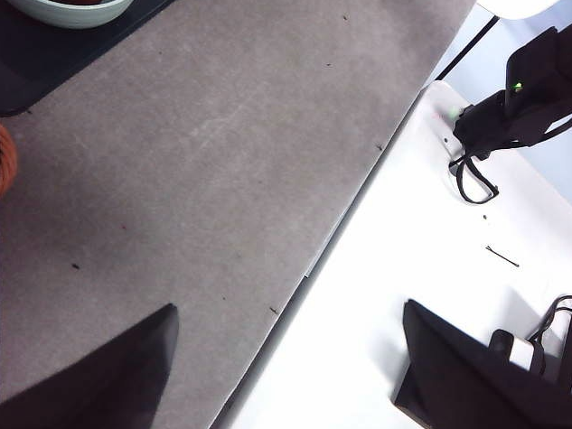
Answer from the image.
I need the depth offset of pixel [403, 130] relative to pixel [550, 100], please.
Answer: It's 3.7 inches farther away.
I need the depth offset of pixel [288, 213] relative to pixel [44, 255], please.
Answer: It's 3.6 inches farther away.
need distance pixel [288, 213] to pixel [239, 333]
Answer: Looks like 4.6 inches.
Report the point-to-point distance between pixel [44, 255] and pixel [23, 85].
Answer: I'd say 5.1 inches.
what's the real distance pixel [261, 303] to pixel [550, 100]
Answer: Around 12.9 inches, point to point.
